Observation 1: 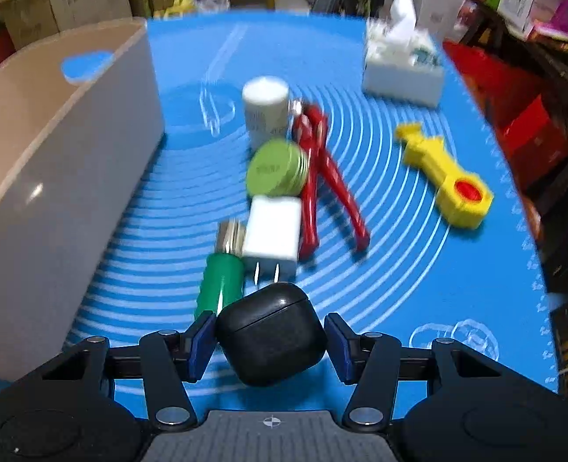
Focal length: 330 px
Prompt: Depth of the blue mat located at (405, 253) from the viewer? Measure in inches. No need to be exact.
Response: Somewhere near 9 in.

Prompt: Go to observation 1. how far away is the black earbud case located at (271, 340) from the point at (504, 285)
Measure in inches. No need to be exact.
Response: The distance is about 8 in.

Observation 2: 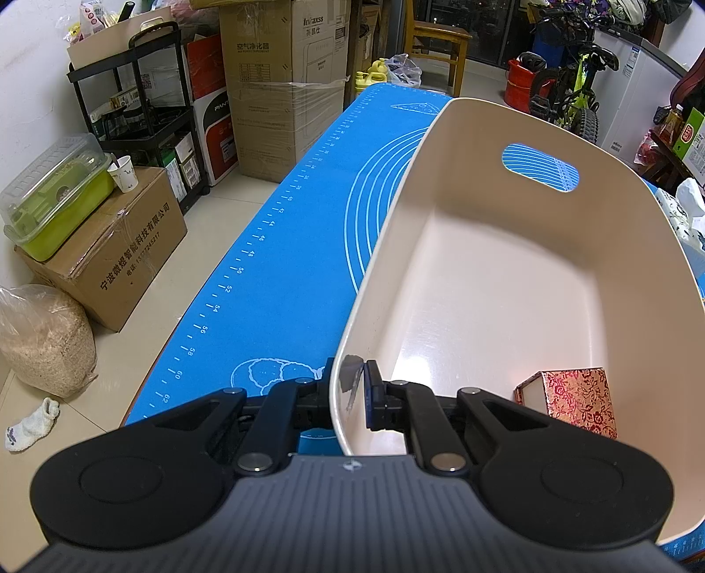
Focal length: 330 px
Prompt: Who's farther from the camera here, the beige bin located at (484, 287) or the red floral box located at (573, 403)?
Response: The beige bin sits farther back.

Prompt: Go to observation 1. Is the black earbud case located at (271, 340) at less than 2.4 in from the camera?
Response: no

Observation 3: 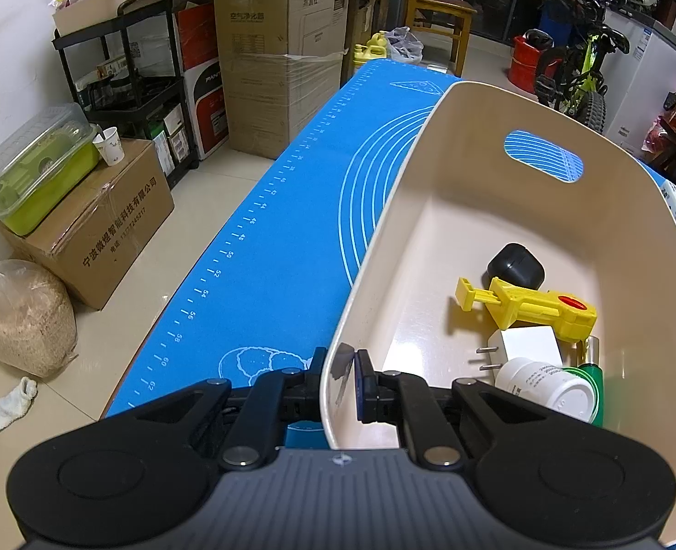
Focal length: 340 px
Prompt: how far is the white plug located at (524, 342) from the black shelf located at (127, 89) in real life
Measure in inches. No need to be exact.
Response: Estimated: 39 in.

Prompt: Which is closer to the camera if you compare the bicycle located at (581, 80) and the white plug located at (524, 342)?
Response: The white plug, by the look of it.

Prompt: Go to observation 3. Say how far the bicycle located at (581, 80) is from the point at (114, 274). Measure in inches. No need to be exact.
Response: 56 in

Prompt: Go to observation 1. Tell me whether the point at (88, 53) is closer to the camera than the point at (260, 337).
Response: no

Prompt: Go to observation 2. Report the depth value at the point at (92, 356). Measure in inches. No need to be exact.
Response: Approximately 24 in.

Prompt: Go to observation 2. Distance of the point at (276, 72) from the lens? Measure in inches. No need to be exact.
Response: Looks like 29 in.

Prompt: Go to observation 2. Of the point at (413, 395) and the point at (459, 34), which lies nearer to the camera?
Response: The point at (413, 395).

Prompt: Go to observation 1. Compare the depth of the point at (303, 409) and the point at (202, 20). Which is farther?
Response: It would be the point at (202, 20).

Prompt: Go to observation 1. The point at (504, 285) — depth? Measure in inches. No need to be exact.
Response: Estimated at 8 in.

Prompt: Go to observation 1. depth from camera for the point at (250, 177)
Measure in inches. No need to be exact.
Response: Roughly 9 in.

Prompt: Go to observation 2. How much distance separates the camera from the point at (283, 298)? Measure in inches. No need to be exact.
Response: Depth: 9 in.

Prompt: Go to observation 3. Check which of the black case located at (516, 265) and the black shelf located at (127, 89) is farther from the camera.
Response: The black shelf is the more distant one.

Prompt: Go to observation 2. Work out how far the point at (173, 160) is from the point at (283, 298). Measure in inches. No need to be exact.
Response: The distance is about 33 in.

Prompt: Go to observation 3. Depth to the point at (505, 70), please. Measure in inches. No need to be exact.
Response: Close to 73 in.

